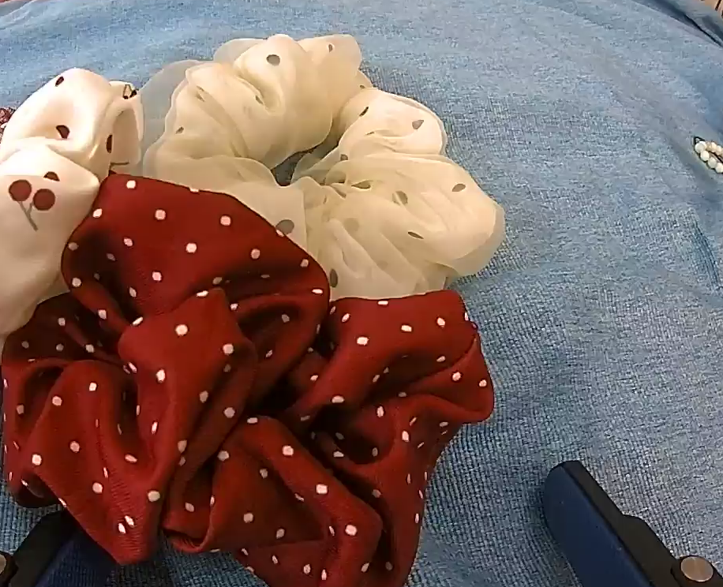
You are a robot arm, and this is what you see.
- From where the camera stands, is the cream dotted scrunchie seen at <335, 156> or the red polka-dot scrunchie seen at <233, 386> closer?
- The red polka-dot scrunchie
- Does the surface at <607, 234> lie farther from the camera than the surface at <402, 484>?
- Yes
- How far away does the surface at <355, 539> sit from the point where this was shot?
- Around 6.8cm
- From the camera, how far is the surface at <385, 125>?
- Around 14.7cm
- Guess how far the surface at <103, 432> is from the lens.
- Around 6.8cm
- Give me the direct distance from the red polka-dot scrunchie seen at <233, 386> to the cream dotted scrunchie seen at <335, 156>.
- Around 9.3cm
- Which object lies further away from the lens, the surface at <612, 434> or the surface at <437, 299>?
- The surface at <612, 434>
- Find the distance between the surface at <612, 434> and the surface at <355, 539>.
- Around 7.9cm
